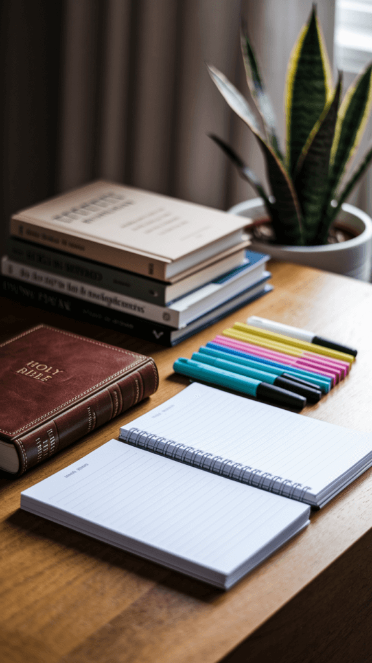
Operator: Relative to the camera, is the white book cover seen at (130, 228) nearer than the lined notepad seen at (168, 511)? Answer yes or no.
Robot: no
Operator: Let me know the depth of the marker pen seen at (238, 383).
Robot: 0.953 meters
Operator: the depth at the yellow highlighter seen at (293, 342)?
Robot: 1.016 meters
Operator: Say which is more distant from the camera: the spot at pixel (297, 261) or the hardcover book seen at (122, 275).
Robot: the spot at pixel (297, 261)
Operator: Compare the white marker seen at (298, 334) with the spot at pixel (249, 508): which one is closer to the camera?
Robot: the spot at pixel (249, 508)
